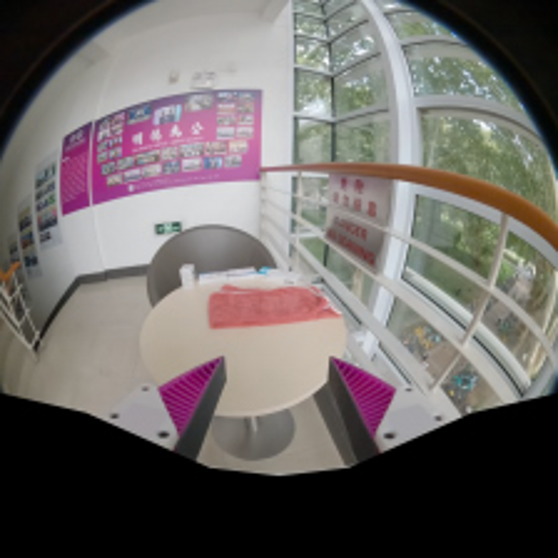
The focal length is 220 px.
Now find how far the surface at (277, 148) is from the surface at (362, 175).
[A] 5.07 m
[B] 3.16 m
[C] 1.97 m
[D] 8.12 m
C
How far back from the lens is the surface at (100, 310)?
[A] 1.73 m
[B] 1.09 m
A
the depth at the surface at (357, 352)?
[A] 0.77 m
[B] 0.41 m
A
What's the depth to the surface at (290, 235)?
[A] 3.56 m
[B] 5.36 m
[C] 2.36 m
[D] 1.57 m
D
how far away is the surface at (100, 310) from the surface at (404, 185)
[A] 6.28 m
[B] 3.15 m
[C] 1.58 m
B
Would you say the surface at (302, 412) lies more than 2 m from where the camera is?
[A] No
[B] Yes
A
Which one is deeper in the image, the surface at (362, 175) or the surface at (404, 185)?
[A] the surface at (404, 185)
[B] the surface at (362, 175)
A
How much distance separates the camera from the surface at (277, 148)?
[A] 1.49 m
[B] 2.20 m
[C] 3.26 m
B
